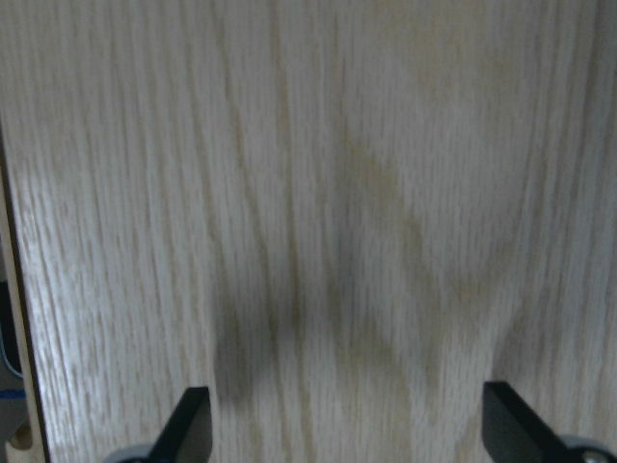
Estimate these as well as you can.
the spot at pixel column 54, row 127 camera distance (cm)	15.2
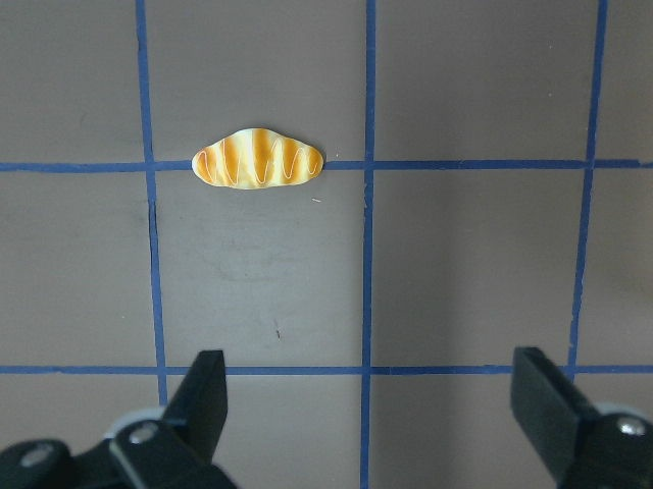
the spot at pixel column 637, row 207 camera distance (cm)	52.5
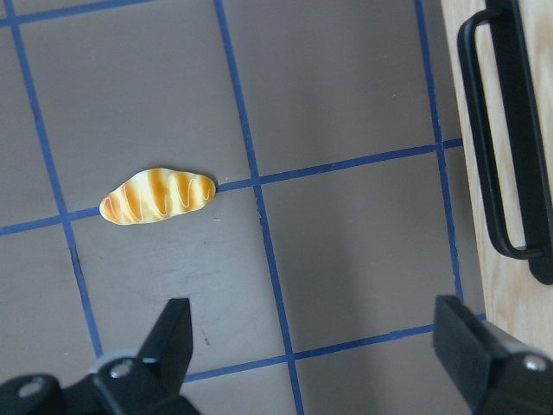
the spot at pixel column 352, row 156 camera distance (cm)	51.1
